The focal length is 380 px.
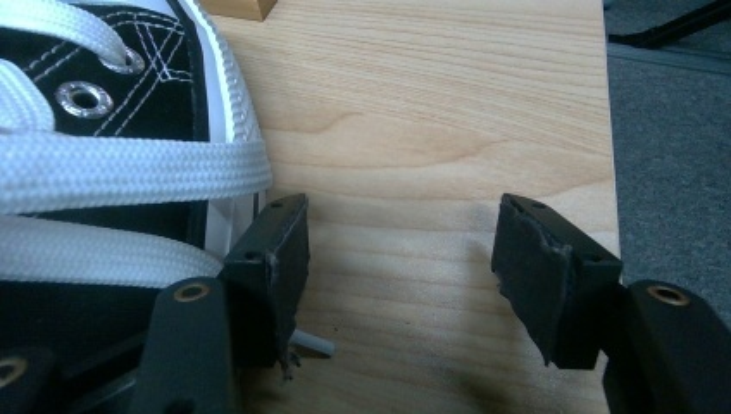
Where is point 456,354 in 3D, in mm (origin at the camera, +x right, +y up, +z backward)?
(24, -39, -98)

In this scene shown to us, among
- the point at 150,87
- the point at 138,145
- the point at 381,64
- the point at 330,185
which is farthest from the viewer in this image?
the point at 381,64

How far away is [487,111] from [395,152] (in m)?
0.04

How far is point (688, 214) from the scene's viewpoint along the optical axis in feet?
2.46

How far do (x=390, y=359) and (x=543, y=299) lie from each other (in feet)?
0.14

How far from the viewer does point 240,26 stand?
0.17 meters

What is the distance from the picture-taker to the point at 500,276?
0.10 meters

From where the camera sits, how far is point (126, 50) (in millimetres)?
92

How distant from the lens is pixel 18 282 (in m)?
0.06

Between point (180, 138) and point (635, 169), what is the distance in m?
0.97

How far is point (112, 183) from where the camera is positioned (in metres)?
0.06

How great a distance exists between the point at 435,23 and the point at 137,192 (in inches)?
5.87

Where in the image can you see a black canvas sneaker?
(111, 130)

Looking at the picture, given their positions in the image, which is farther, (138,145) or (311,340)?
(311,340)

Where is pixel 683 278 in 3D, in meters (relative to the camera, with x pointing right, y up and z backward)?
(0.587, -0.133, -0.685)

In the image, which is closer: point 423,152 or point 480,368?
point 480,368

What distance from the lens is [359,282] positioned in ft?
0.36

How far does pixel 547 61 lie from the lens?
15.3 cm
